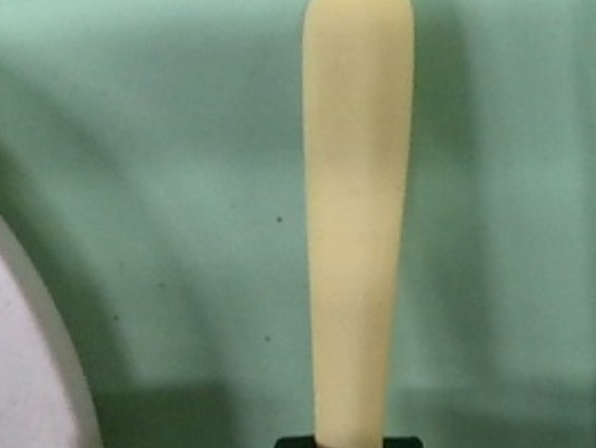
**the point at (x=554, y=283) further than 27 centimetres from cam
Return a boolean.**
False

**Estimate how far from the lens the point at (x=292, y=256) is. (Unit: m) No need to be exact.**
Approximately 0.18 metres.

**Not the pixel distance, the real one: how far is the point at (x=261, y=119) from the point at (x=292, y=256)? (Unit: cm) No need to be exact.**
Around 3 centimetres.

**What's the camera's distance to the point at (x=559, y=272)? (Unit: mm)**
Maybe 157 millimetres.

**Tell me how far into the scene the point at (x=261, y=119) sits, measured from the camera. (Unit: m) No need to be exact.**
Close to 0.17 metres.

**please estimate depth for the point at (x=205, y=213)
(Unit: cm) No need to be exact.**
It's roughly 18 centimetres from the lens.

